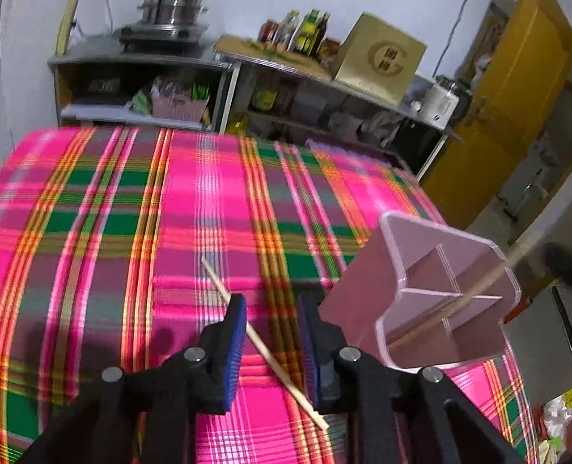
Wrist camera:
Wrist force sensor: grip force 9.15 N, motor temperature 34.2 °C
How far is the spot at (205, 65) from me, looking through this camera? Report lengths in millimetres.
774 mm
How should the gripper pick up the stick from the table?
Pinch it gently near the middle
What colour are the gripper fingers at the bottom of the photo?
Black
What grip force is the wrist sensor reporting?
9.15 N
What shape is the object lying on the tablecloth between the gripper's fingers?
A long, thin stick
